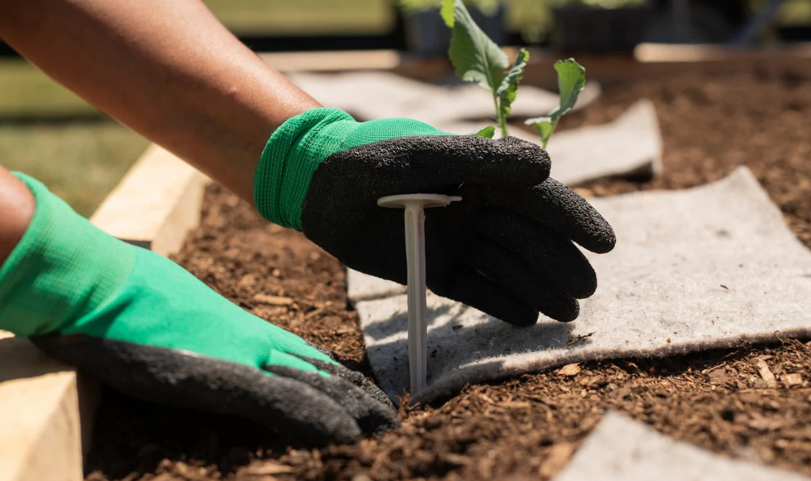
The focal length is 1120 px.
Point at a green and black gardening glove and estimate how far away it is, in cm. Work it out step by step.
Location: (461, 237)
Opposite edges: (264, 154), (606, 251)
Apparent size = sqrt((606 - 264)^2 + (251 - 154)^2) = 355 px
Actual size: about 21.0 cm
Depth = focal length * actual size / apparent size = 1120 * 21.0 / 355 = 66.3 cm
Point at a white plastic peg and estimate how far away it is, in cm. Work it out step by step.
Location: (416, 276)
Opposite edges: (416, 194), (417, 392)
Apparent size = sqrt((417 - 416)^2 + (392 - 194)^2) = 198 px
Actual size: about 11.3 cm
Depth = focal length * actual size / apparent size = 1120 * 11.3 / 198 = 63.9 cm
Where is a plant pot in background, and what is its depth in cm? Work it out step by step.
Location: (599, 28)
Opposite edges: (551, 32), (647, 24)
Apparent size = sqrt((647 - 551)^2 + (32 - 24)^2) = 96 px
Actual size: about 13.0 cm
Depth = focal length * actual size / apparent size = 1120 * 13.0 / 96 = 151.7 cm
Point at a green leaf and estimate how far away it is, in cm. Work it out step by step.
Location: (567, 97)
Opposite edges: (541, 144), (578, 63)
Apparent size = sqrt((578 - 541)^2 + (144 - 63)^2) = 89 px
Actual size: about 5.5 cm
Depth = focal length * actual size / apparent size = 1120 * 5.5 / 89 = 69.2 cm
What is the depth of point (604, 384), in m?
0.63
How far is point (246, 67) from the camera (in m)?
0.69
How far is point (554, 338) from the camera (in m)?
0.67
